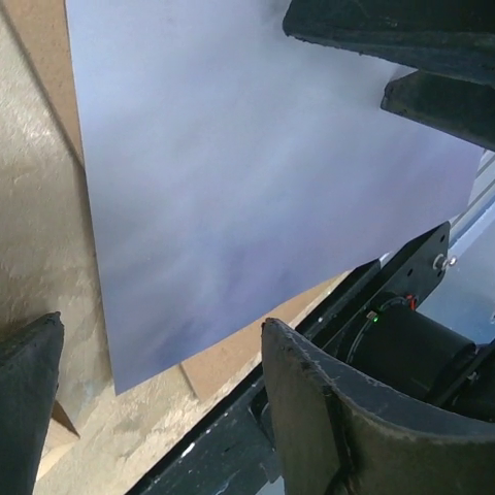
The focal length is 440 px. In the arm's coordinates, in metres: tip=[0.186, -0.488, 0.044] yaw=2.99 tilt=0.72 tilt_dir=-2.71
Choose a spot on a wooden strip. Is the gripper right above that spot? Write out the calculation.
Wooden strip: at (213, 365)
Going straight down, the gripper lands at: (122, 289)
Gap right in the picture: about 0.049 m
Gap up in the picture: about -0.063 m
Picture right, in the arm's axes = (cos(yaw), sin(yaw)) = (cos(2.99), sin(2.99)) = (-0.989, 0.151)
Picture up, in the arm's axes = (-sin(yaw), cos(yaw)) = (-0.151, -0.989)
Move = gap right * picture right + gap up * picture up = 0.049 * (-0.989, 0.151) + (-0.063) * (-0.151, -0.989) = (-0.039, 0.070) m
Goal = tip + move = (0.186, -0.488) + (-0.039, 0.070) = (0.147, -0.418) m
Length of the move = sqrt((-0.039)^2 + 0.070^2) = 0.080 m
Lined up (within 0.02 m)? 0.080 >= 0.02, so no
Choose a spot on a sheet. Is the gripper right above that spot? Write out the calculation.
Sheet: at (262, 183)
Going straight down, the gripper lands at: (122, 289)
Gap right in the picture: about 0.067 m
Gap up in the picture: about 0.030 m
Picture right, in the arm's axes = (cos(yaw), sin(yaw)) = (cos(2.99), sin(2.99)) = (-0.989, 0.151)
Picture up, in the arm's axes = (-sin(yaw), cos(yaw)) = (-0.151, -0.989)
Move = gap right * picture right + gap up * picture up = 0.067 * (-0.989, 0.151) + 0.030 * (-0.151, -0.989) = (-0.071, -0.020) m
Goal = tip + move = (0.186, -0.488) + (-0.071, -0.020) = (0.115, -0.508) m
Length of the move = sqrt((-0.071)^2 + (-0.020)^2) = 0.074 m
Lined up (within 0.02 m)? 0.074 >= 0.02, so no
